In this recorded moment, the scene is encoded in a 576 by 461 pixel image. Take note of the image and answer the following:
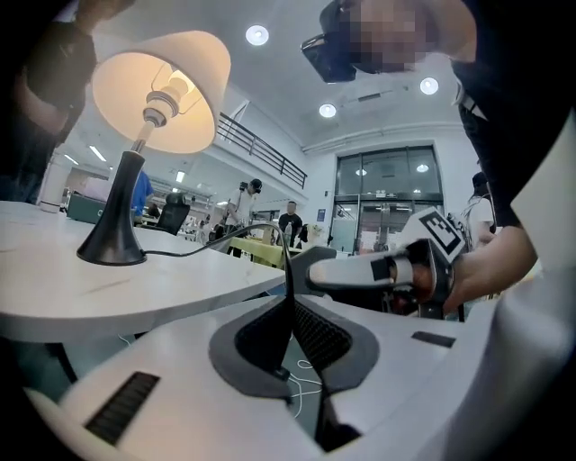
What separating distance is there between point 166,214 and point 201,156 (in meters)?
2.075

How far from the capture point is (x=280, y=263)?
1154 mm

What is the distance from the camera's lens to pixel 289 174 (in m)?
4.638

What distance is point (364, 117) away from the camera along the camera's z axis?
332.9 centimetres

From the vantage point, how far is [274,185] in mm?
3853

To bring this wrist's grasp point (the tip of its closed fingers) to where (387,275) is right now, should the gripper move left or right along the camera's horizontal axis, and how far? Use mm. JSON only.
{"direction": "right", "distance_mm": 84}

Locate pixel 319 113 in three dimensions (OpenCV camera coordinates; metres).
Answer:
(1.079, -4.063, 3.832)

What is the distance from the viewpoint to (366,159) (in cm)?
412.8

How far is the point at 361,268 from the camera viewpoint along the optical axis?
0.112 meters

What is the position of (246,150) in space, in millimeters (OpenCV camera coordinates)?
(-1130, -2153, 3291)

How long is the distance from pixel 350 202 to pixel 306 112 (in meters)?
3.519

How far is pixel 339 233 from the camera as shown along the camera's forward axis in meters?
4.395

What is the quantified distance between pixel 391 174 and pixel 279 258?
463.7 cm

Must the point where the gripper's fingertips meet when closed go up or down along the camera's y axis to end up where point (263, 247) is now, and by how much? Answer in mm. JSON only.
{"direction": "down", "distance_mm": 109}

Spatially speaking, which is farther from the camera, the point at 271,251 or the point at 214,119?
the point at 271,251

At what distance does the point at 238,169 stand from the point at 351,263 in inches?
137.77

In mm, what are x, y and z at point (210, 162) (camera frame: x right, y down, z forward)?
(-1833, -1601, 2762)

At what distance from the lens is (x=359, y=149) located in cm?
401.4

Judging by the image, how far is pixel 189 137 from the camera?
0.181 m

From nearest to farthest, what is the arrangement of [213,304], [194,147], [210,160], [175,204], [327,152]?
[213,304] → [194,147] → [175,204] → [210,160] → [327,152]

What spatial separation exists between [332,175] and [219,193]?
418.4 cm

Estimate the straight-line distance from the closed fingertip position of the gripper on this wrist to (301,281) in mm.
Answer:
752

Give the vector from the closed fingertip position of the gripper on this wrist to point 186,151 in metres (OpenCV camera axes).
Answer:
(-0.202, -0.205, 0.095)

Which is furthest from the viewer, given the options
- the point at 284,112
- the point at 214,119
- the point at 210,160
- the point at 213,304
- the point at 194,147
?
the point at 284,112

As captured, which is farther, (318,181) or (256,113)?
(318,181)

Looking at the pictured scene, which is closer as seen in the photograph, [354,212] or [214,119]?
[214,119]

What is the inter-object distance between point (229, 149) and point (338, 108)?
140.84 inches
